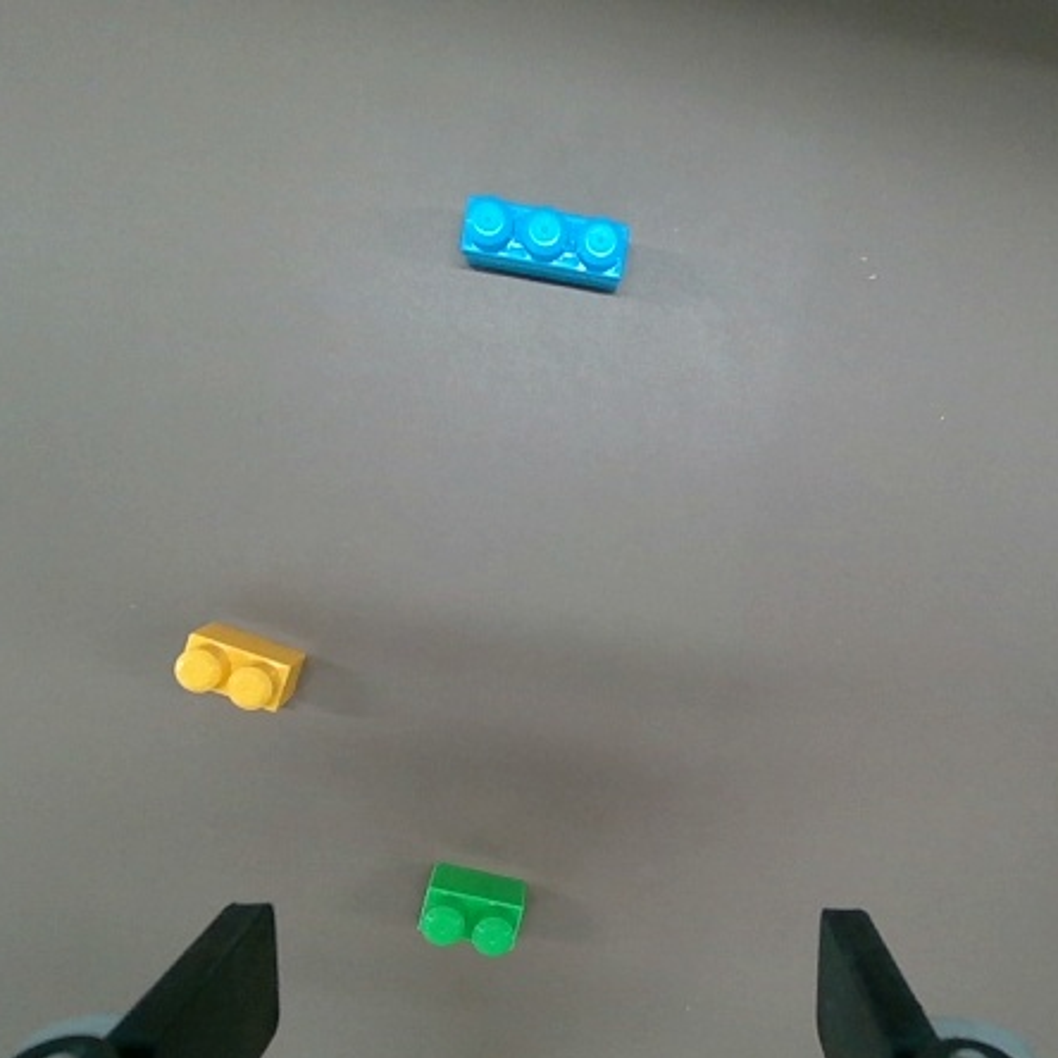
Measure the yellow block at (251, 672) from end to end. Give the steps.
Actual size ~ 6.7 cm
Edge pixels: (184, 650), (295, 687)
Size in pixels = sqrt((295 - 184)**2 + (687 - 650)**2) = 117 px
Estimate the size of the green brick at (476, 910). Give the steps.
Actual size ~ 6.0 cm
Edge pixels: (426, 900), (519, 920)
Size in pixels = sqrt((519 - 426)**2 + (920 - 900)**2) = 95 px
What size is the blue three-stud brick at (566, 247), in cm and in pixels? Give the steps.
Actual size ~ 9.3 cm
Edge pixels: (463, 228), (624, 258)
Size in pixels = sqrt((624 - 463)**2 + (258 - 228)**2) = 164 px
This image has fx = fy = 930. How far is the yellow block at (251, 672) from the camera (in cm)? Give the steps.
Distance = focal length * actual size / size in pixels = 930 * 6.7 / 117 = 53.3 cm
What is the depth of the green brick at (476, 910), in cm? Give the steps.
Distance = focal length * actual size / size in pixels = 930 * 6.0 / 95 = 58.7 cm
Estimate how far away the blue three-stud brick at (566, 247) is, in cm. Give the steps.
Distance = focal length * actual size / size in pixels = 930 * 9.3 / 164 = 52.7 cm
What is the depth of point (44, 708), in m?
0.586
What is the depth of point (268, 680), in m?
0.548
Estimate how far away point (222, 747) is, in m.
0.599
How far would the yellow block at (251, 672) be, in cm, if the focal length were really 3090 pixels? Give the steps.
Distance = focal length * actual size / size in pixels = 3090 * 6.7 / 117 = 176.9 cm
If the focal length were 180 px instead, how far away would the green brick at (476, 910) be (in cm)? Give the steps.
Distance = focal length * actual size / size in pixels = 180 * 6.0 / 95 = 11.4 cm
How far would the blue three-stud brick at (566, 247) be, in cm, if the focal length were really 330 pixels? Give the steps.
Distance = focal length * actual size / size in pixels = 330 * 9.3 / 164 = 18.7 cm
